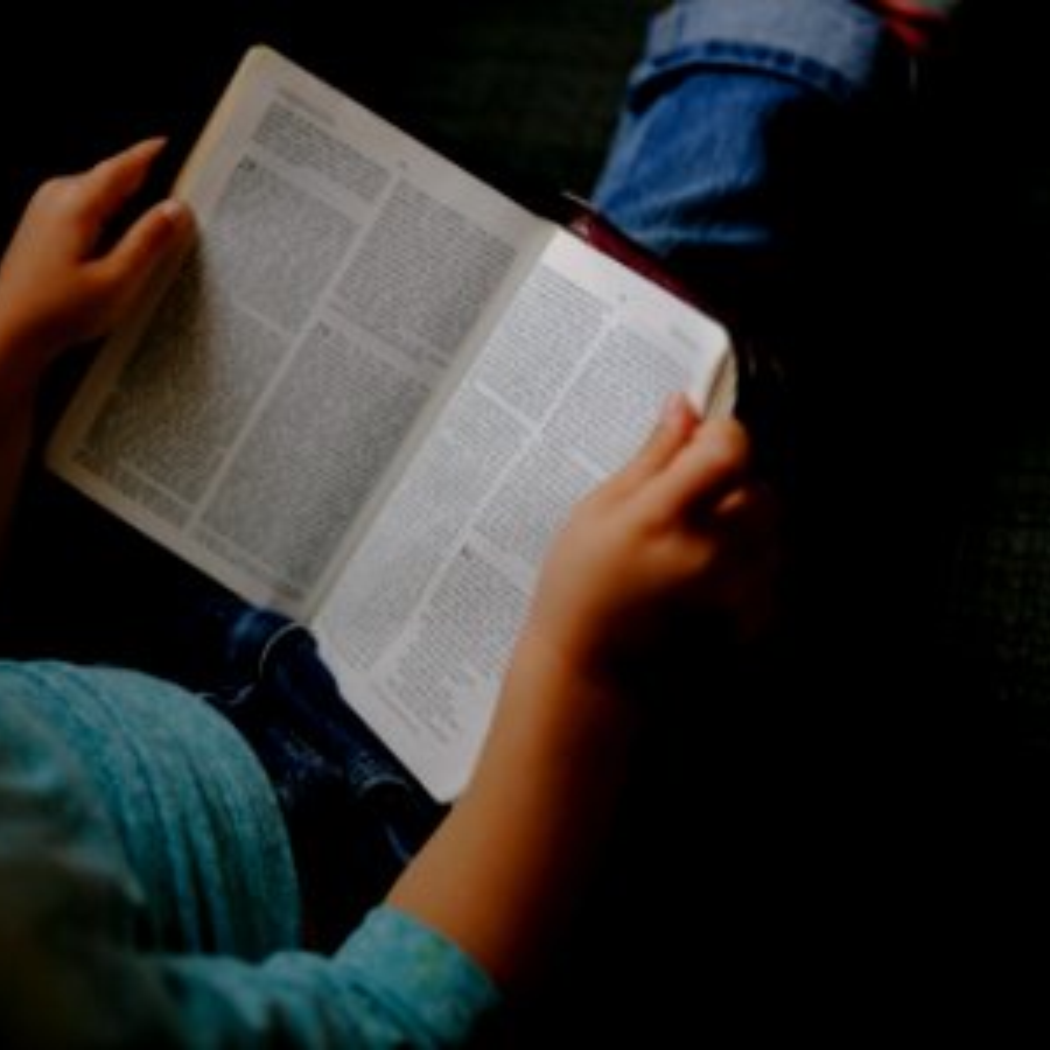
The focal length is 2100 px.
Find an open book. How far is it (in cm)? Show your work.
Pixel: (376, 397)
Edges: (243, 61), (474, 761)
Span in the image = √((474 - 243)² + (761 - 61)²) = 737 px
Real span ≈ 31.0 cm
Distance from the camera = focal length × real span / span in the image = 2100 × 31.0 / 737 = 88.3 cm
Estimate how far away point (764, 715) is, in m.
0.929
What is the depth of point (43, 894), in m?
0.699
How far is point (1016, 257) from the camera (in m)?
0.974
